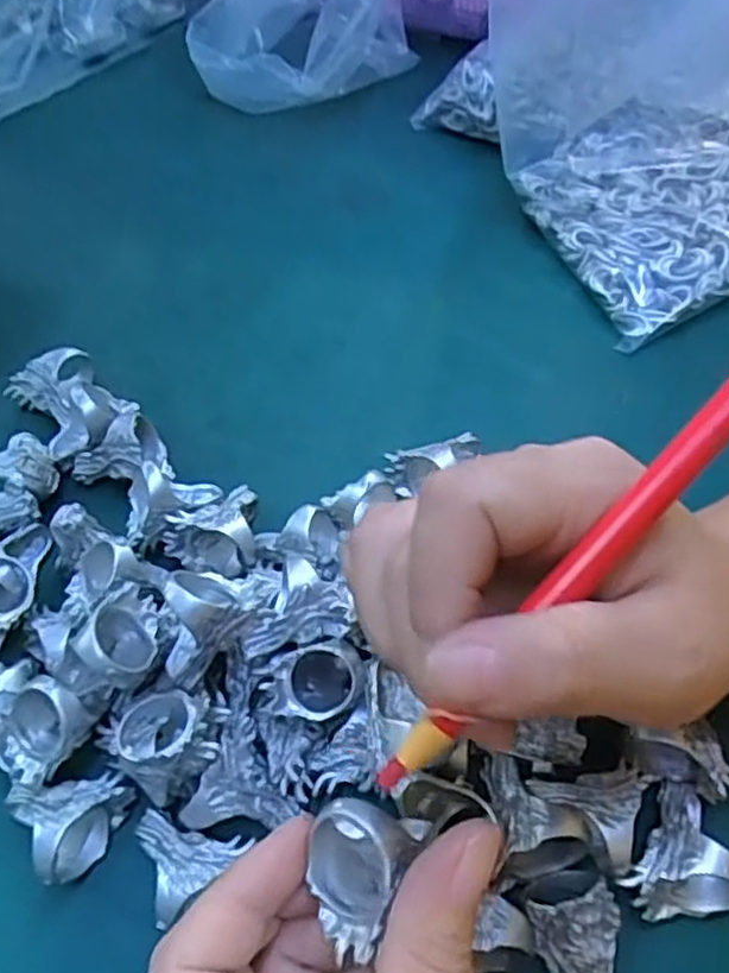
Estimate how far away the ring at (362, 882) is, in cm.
18.3
